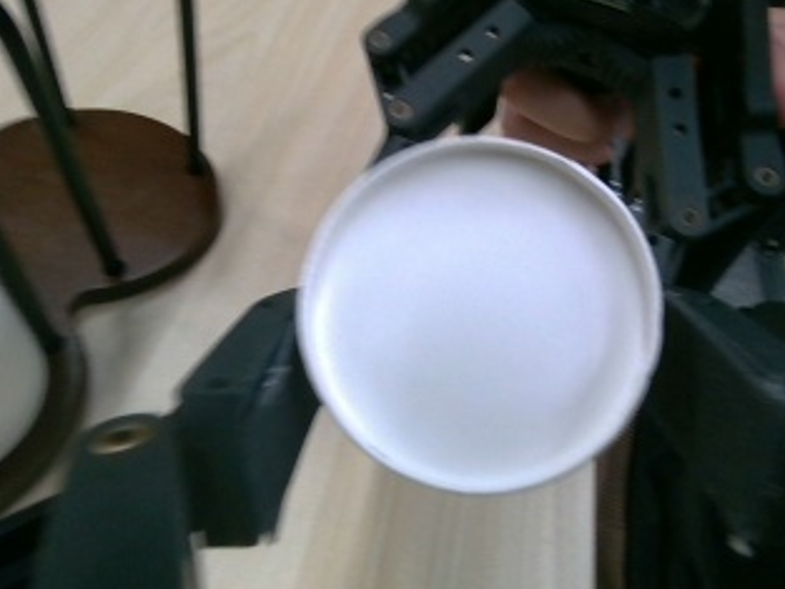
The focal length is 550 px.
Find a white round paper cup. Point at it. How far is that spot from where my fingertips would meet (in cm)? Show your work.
Where the fingertips would meet: pixel (478, 324), depth ≈ 11.4 cm
White round paper cup: pixel (480, 299), depth ≈ 9.1 cm
Ahead = object depth − fingertip depth = 9.1 − 11.4 = -2.3 cm
Right of the fingertips ≈ -0.1 cm
Down from the fingertips ≈ -0.6 cm
Distance = √(ahead² + right² + down²) = √((-2.3)² + (-0.1)² + (-0.6)²) = 2.4 cm
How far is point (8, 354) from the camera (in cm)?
16.2
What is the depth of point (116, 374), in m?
0.20
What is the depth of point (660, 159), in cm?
13.4
